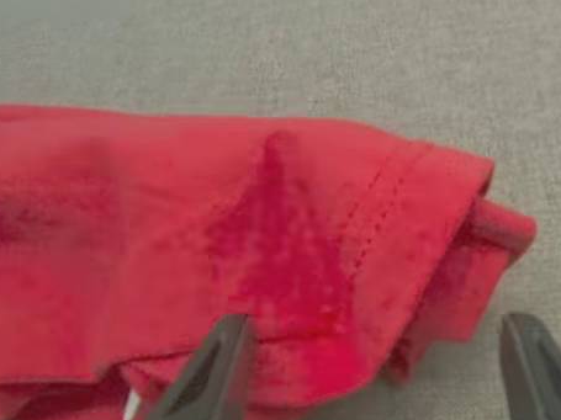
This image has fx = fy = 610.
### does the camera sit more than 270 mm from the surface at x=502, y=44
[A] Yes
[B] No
B

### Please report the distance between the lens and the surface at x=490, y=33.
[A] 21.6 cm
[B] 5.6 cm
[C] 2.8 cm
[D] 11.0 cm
A

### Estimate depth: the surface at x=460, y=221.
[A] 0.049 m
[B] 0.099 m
B

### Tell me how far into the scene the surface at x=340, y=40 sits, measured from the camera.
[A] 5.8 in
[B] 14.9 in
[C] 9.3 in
C

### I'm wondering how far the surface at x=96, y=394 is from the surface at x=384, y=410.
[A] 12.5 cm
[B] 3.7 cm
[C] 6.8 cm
C

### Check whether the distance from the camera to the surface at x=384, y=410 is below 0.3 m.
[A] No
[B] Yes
B

